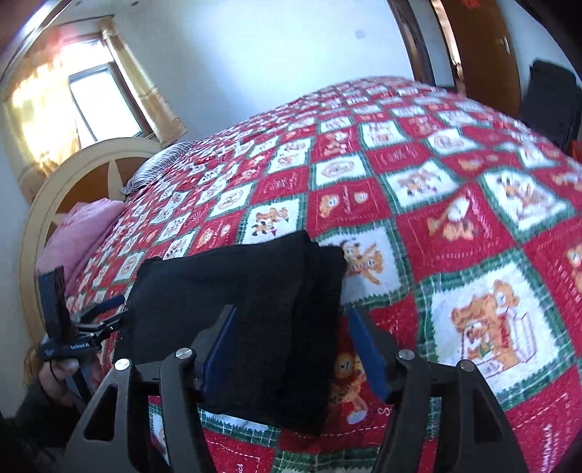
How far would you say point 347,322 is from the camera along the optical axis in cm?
14.3

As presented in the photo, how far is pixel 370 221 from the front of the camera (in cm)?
20.7

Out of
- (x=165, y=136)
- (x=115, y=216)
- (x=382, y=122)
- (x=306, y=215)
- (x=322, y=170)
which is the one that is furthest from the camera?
(x=165, y=136)

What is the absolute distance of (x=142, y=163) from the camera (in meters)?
1.395

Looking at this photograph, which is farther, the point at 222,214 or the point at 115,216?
the point at 115,216

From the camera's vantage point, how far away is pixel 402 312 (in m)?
0.120

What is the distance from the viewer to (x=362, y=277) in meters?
0.164

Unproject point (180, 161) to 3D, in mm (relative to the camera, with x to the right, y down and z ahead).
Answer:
(-653, -517, 1108)

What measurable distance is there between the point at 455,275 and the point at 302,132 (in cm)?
50.5

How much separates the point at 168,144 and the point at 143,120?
1.357 feet

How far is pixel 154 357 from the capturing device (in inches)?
6.11

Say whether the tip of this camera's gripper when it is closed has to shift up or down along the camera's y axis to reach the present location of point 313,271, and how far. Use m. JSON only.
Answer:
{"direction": "up", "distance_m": 0.022}

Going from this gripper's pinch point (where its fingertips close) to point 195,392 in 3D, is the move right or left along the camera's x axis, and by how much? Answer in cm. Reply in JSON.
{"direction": "left", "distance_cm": 3.2}

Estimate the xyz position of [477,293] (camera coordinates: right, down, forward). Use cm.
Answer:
(11.0, 2.6, 9.8)

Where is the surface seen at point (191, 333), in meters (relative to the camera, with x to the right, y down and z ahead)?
(-0.082, 0.067, 0.159)

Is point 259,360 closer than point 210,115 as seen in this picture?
Yes

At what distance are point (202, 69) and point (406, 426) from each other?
9.017 ft

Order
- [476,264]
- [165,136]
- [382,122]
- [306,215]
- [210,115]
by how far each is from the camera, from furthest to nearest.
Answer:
[210,115] > [165,136] > [382,122] > [306,215] > [476,264]

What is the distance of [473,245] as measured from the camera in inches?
4.71

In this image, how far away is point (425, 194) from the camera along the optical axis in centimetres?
19.8

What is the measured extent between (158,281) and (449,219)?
292 millimetres

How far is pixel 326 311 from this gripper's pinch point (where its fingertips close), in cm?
2.5

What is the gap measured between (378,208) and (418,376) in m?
0.187

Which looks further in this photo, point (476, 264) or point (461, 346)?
point (476, 264)

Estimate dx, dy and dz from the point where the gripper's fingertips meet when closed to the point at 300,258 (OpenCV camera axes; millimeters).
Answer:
(4, -31, 30)

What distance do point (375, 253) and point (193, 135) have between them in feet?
9.143

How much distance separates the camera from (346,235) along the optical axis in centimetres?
20.7
